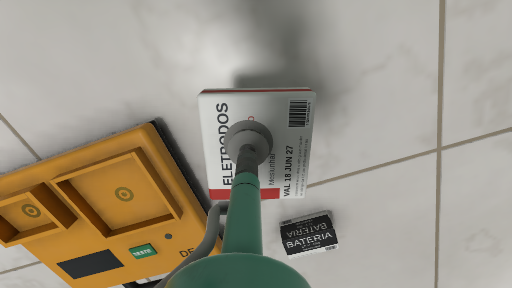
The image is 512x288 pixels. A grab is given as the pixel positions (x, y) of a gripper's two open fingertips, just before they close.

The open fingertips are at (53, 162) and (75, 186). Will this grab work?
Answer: No

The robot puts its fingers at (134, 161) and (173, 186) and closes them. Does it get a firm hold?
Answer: No

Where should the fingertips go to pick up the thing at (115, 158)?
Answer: [[84, 151], [104, 176]]

